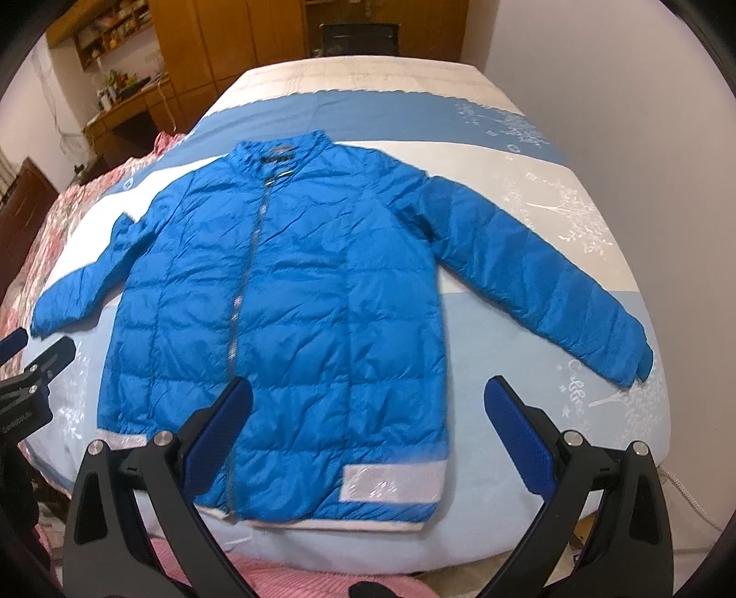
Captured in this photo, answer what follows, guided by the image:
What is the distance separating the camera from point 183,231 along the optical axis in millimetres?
363

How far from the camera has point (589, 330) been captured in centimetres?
30.2

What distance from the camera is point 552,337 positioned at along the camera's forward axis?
0.304 metres

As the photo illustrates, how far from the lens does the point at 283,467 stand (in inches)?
9.08

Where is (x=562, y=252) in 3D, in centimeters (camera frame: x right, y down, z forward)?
(30.9, -8.5, 37.4)

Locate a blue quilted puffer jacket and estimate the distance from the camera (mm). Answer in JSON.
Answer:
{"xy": [285, 299], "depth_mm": 302}

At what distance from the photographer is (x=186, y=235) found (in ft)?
1.177

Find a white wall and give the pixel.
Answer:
[598, 69]

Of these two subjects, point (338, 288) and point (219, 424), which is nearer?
point (219, 424)

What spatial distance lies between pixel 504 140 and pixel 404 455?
64.6 centimetres

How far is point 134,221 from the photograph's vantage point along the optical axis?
1.195 feet

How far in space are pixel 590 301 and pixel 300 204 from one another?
44.7 cm

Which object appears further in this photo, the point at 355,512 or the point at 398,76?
the point at 398,76

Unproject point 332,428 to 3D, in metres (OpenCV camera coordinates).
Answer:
(-0.034, 0.115, 0.248)

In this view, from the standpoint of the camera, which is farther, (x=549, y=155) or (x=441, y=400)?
(x=549, y=155)

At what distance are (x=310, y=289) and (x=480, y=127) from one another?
562 mm

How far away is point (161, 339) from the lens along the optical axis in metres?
0.283

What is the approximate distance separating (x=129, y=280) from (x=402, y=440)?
1.441 feet

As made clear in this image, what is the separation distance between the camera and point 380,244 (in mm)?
344
